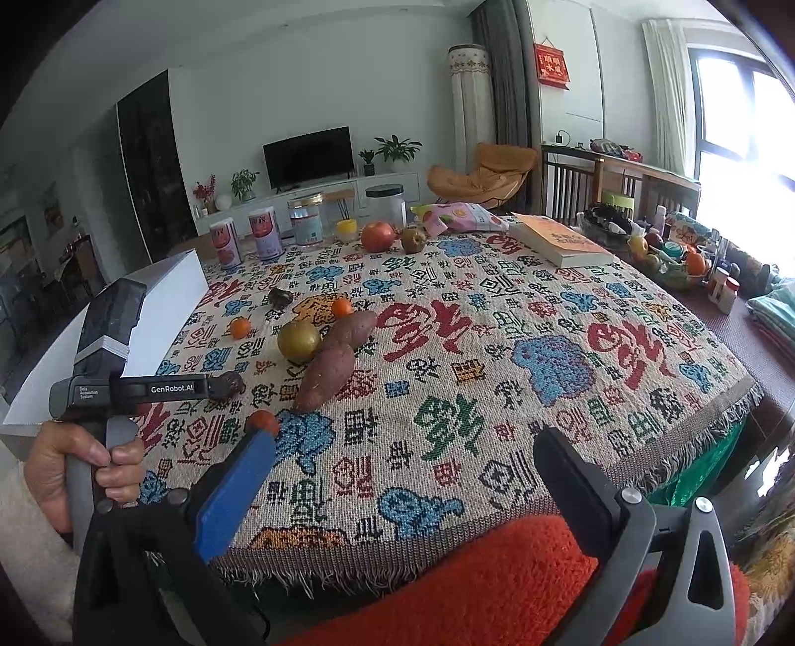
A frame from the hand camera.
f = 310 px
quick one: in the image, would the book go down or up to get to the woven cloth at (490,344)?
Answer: down
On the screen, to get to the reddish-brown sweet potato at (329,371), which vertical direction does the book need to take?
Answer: down
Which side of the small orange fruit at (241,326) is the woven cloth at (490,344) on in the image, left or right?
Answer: right
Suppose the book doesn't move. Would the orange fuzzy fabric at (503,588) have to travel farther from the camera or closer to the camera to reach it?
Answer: farther
